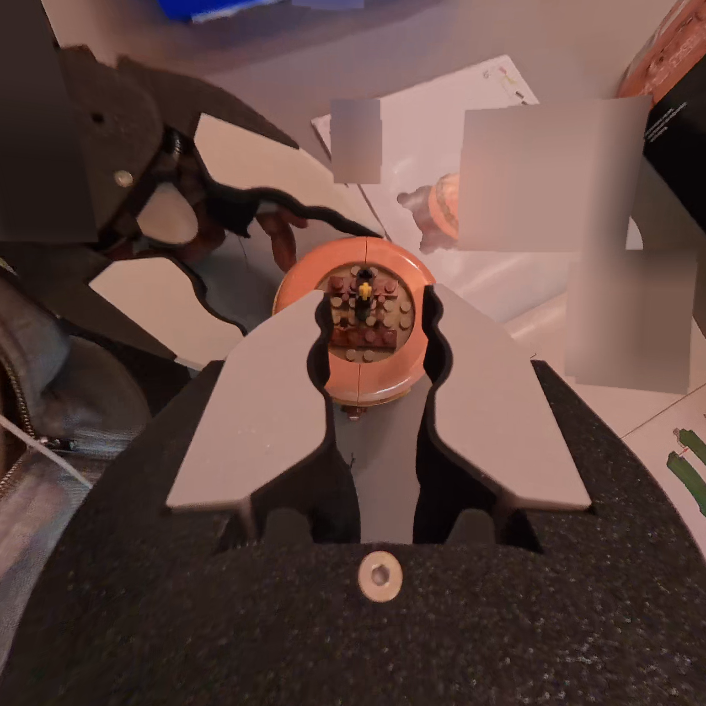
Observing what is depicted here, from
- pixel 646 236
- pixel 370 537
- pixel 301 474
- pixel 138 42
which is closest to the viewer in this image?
pixel 301 474

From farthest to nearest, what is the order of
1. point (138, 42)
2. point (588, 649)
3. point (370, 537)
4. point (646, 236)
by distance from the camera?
1. point (138, 42)
2. point (646, 236)
3. point (370, 537)
4. point (588, 649)

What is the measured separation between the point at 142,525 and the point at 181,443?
16 mm

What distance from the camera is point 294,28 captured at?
278 millimetres

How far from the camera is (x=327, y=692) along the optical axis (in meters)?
0.044

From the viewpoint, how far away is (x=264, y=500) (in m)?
0.067

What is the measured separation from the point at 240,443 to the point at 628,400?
257mm

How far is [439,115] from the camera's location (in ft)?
0.873

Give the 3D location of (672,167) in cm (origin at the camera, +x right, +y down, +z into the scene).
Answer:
(24.3, -14.1, 24.9)

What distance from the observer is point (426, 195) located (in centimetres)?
25.4

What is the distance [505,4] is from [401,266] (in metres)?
0.309

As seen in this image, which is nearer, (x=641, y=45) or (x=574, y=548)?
(x=574, y=548)

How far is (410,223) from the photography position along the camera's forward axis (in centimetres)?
25.0

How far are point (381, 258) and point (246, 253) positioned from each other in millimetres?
114

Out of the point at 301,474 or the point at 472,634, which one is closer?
the point at 472,634

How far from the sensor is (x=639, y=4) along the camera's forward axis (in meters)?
0.289

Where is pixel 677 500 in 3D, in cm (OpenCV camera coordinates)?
(20.3, 9.1, 22.2)

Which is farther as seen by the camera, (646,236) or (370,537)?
(646,236)

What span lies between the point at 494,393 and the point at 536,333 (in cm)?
18.3

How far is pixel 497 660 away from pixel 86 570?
0.187ft

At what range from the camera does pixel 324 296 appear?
118mm

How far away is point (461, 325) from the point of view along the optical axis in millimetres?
102

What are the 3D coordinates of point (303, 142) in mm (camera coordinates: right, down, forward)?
(-35, -155, 261)
